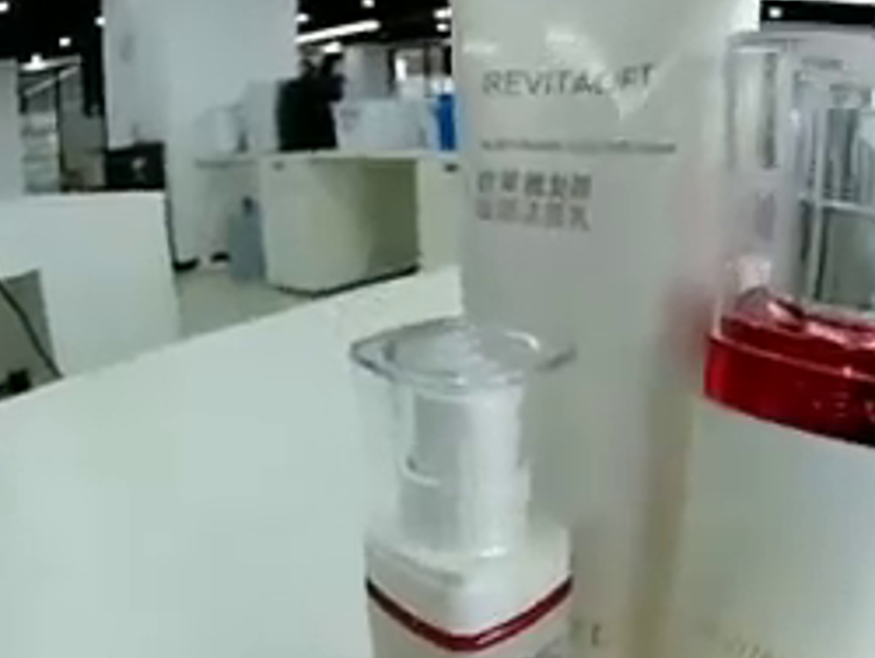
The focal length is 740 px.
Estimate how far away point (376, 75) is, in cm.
498.1
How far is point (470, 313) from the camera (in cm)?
12.9
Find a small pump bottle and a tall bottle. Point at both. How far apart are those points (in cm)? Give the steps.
Small pump bottle: at (467, 603), depth ≈ 10.5 cm
Tall bottle: at (831, 428), depth ≈ 8.2 cm
Offset in the image plane ≈ 5.0 cm
Depth offset = 10.5 - 8.2 = 2.3 cm
Distance = sqrt(offset in the image plane^2 + depth offset^2) = sqrt(5.0^2 + 2.3^2) = 5.5 cm
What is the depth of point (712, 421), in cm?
9.5
